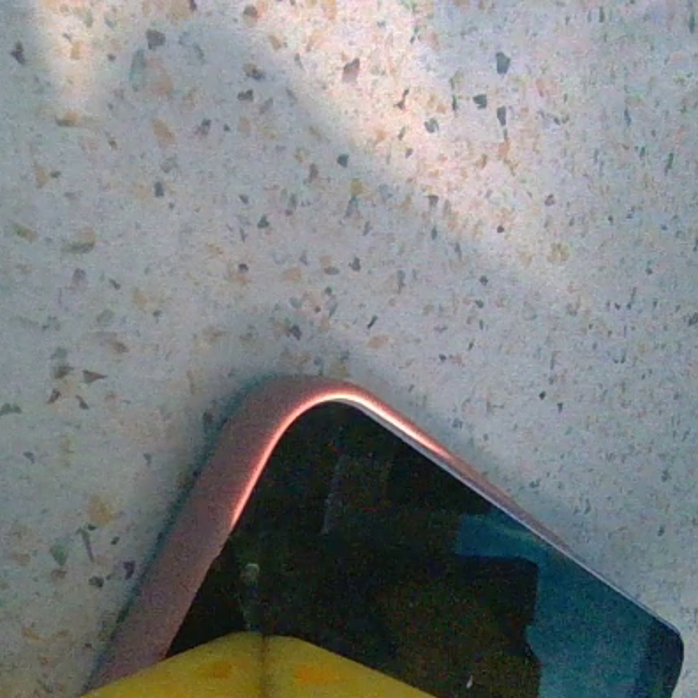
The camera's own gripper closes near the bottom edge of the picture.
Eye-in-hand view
### For the phone @ column 334, row 529, give the up-or-down offset from the gripper's boresight in the wrist image. (in cm) Answer in JSON. Positive means down.
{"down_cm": -1.3}

### side-to-side offset of the phone @ column 334, row 529 from fingertips
(in cm) Answer in JSON. Positive means right.
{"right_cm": 1.1}

### remaining TCP advance to the phone @ column 334, row 529 (cm)? Answer in JSON.
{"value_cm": 1.5}

